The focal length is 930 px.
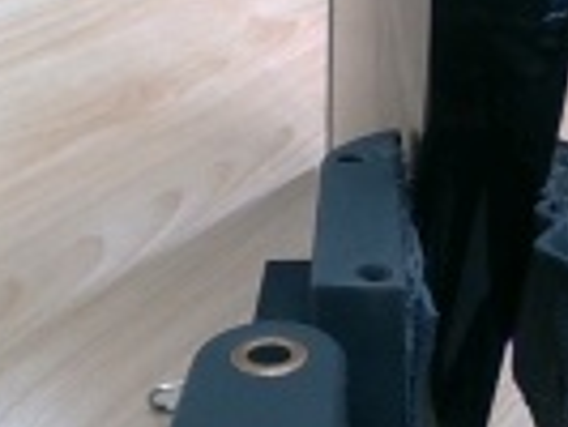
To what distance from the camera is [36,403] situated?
347 mm

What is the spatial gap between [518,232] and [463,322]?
11 millimetres

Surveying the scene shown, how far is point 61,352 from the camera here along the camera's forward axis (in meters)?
0.364

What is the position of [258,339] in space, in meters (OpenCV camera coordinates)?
(-0.002, 0.010, 0.077)

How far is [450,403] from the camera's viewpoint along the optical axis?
9.8 centimetres

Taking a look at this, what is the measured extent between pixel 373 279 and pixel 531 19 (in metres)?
0.027

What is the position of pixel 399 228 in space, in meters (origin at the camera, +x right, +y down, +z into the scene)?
(0.011, 0.001, 0.087)

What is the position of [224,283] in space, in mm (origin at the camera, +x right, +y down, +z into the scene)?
(-25, 31, 410)

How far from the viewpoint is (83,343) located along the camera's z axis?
36.9 centimetres

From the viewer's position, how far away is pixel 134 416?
13.94 inches

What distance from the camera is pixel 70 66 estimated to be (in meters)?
0.478

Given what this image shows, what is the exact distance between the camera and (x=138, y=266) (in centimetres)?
40.3

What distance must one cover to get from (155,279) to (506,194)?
32.4cm

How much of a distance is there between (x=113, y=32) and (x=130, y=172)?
105 millimetres

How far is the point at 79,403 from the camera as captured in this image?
352mm

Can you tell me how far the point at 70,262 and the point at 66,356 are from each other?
0.152 feet

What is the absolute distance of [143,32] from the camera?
514 mm
